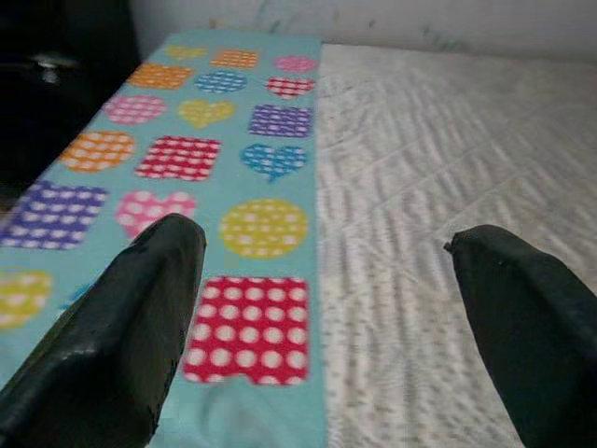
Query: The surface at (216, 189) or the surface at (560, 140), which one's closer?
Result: The surface at (216, 189), by the look of it.
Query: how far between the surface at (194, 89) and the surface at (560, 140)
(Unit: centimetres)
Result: approx 87.0 cm
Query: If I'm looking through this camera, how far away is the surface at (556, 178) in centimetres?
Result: It's about 73.3 cm away.
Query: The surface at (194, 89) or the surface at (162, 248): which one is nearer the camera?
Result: It's the surface at (162, 248).
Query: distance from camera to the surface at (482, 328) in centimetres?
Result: Somewhere near 8.9 cm.
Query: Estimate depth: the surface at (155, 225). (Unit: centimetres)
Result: Roughly 8.6 cm from the viewpoint.
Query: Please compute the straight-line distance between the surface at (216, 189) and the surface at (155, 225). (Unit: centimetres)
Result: I get 58.5 cm.
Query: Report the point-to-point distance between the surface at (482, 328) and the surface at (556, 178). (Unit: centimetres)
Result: Straight line: 79.6 cm.
